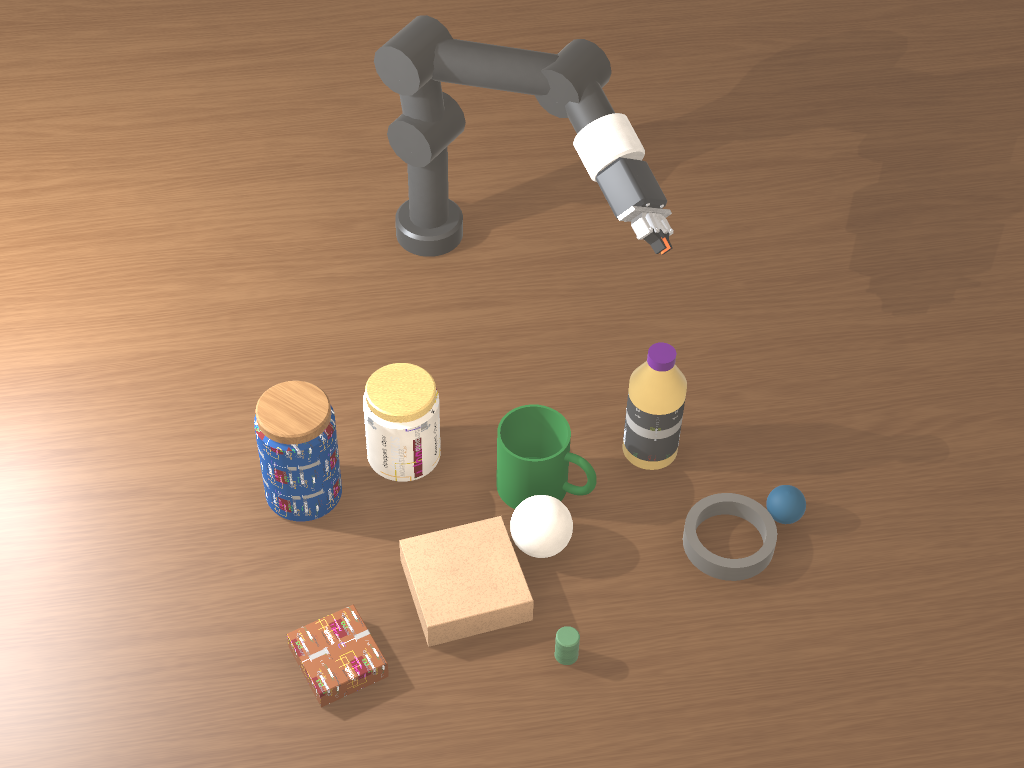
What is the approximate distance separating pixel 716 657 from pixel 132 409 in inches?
28.43

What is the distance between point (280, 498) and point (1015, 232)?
1010 mm

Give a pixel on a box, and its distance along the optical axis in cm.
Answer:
(337, 655), 164.2 cm

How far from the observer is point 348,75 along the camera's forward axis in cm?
228.7

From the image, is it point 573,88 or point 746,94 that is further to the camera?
point 746,94

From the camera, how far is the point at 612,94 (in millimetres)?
2270

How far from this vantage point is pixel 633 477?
72.03 inches

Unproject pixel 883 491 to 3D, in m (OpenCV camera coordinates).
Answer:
(0.413, 0.120, 1.823)

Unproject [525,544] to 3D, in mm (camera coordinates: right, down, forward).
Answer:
(14, 168, 1719)

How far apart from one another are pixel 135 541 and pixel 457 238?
567 millimetres

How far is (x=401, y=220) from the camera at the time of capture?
2046 mm

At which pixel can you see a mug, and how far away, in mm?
(537, 442), 1821 mm

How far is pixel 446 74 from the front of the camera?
6.119ft

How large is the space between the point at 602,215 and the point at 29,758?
973 millimetres

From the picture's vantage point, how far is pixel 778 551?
1767mm

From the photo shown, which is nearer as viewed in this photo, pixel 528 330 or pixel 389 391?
pixel 389 391

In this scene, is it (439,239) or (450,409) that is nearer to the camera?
(450,409)

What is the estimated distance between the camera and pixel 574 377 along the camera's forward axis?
1926 mm

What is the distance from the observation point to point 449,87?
7.460 ft
